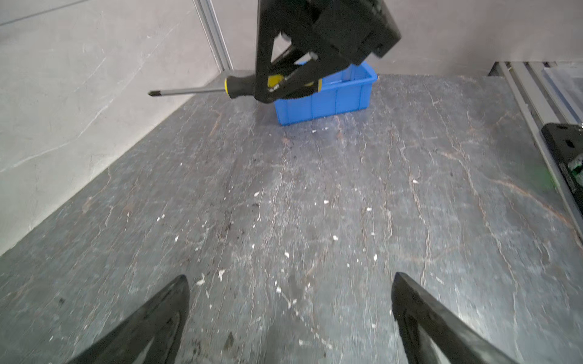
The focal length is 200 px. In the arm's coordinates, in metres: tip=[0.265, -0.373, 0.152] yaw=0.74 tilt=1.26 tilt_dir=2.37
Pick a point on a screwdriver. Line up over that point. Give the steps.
Screwdriver: pixel (240, 86)
Going straight down, the gripper lands at: (315, 344)
Offset right in the picture ~ -0.042 m
Offset up in the picture ~ 0.162 m
Picture right, in the arm's axes = (cos(yaw), sin(yaw)) = (cos(0.74), sin(0.74)) = (0.738, 0.674)
Picture up, in the arm's axes = (-sin(yaw), cos(yaw)) = (-0.674, 0.738)
Move = offset right * picture right + offset up * picture up = -0.042 * (0.738, 0.674) + 0.162 * (-0.674, 0.738) = (-0.140, 0.091) m
New position = tip + move = (0.265, -0.373) + (-0.140, 0.091) = (0.125, -0.282) m
Length of the move = sqrt((-0.140)**2 + 0.091**2) = 0.167 m
Lined up to begin with (within 0.02 m)? 0.167 >= 0.02, so no
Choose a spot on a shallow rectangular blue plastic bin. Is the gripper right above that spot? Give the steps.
Shallow rectangular blue plastic bin: pixel (343, 95)
Going straight down, the gripper lands at: (315, 344)
Offset right in the picture ~ 0.087 m
Offset up in the picture ~ 0.337 m
Picture right, in the arm's axes = (cos(yaw), sin(yaw)) = (cos(0.74), sin(0.74)) = (0.738, 0.674)
Picture up, in the arm's axes = (-sin(yaw), cos(yaw)) = (-0.674, 0.738)
Move = offset right * picture right + offset up * picture up = 0.087 * (0.738, 0.674) + 0.337 * (-0.674, 0.738) = (-0.163, 0.307) m
New position = tip + move = (0.265, -0.373) + (-0.163, 0.307) = (0.102, -0.066) m
Length of the move = sqrt((-0.163)**2 + 0.307**2) = 0.348 m
Lined up (within 0.02 m)? 0.348 >= 0.02, so no
